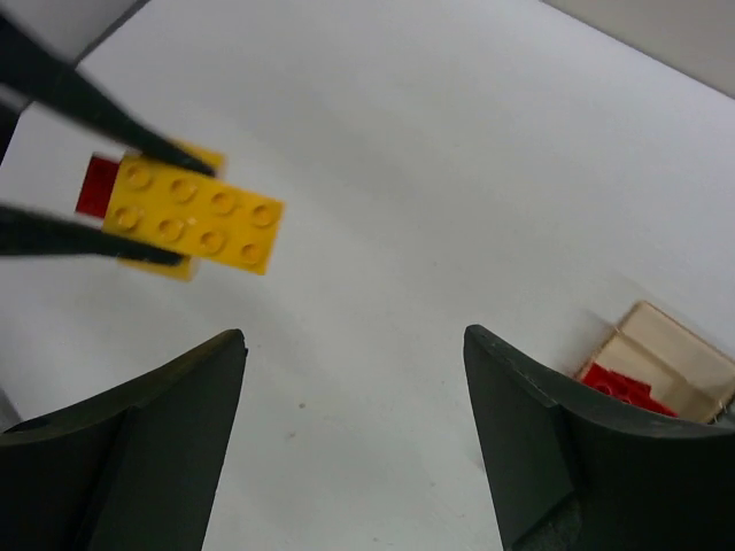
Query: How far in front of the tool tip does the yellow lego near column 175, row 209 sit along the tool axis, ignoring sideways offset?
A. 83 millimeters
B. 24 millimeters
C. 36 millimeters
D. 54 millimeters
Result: D.
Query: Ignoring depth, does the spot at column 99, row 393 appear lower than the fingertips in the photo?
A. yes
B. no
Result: A.
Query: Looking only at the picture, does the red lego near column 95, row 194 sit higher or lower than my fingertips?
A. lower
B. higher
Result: B.
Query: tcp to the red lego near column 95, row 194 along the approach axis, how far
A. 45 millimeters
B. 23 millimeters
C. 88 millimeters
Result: C.
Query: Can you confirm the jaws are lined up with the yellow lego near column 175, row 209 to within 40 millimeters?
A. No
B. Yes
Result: A.
